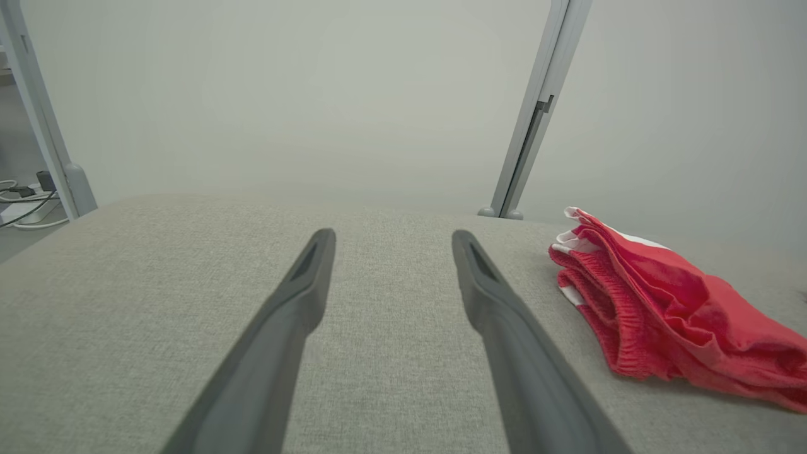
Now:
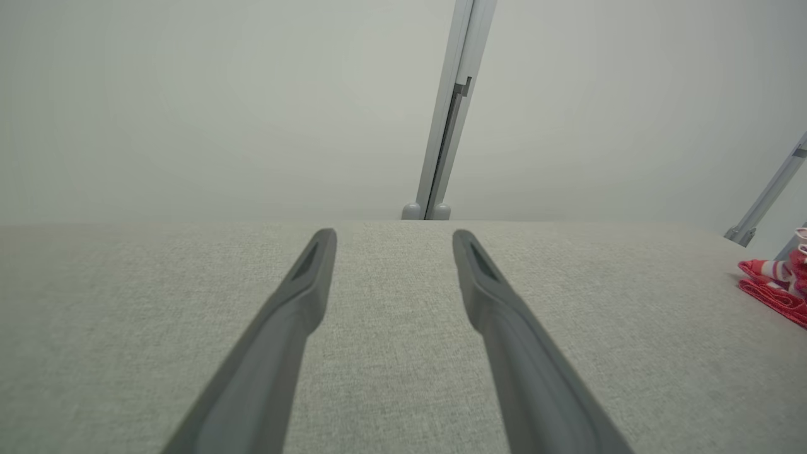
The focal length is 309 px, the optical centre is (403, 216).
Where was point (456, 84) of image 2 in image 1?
[538, 102]
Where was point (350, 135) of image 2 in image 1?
[440, 143]
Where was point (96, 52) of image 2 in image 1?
[257, 71]
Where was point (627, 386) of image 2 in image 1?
hidden
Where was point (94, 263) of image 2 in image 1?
[278, 219]
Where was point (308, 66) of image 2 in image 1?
[412, 85]
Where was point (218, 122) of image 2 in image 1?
[337, 127]
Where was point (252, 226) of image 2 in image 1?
[374, 206]
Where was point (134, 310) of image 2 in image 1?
hidden
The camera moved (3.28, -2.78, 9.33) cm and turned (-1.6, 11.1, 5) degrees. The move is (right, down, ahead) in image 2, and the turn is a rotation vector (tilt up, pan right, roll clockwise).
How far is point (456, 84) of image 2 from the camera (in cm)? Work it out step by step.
Same point in image 1: (538, 102)
Lens distortion: small
Without the rotation = (538, 102) rotated by (1.6, -11.1, -5) degrees = (463, 91)
Parallax in x = 463 - 456 = 7 px, too small to triangulate
Depth ≈ 58.1 cm
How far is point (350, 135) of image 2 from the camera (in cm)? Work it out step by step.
Same point in image 1: (440, 143)
Lens distortion: small
Without the rotation = (440, 143) rotated by (1.6, -11.1, -5) degrees = (373, 134)
Parallax in x = 373 - 350 = 23 px
Pixels from centre = 373 - 403 = -30 px
Depth = (focal length · move right - pixels from centre · move ahead) / parallax = (309 · 3.28 - (-30) · 9.33) / 23 = (1013.52 - (-279.9)) / 23 = 1293.42 / 23 = 56.2 cm
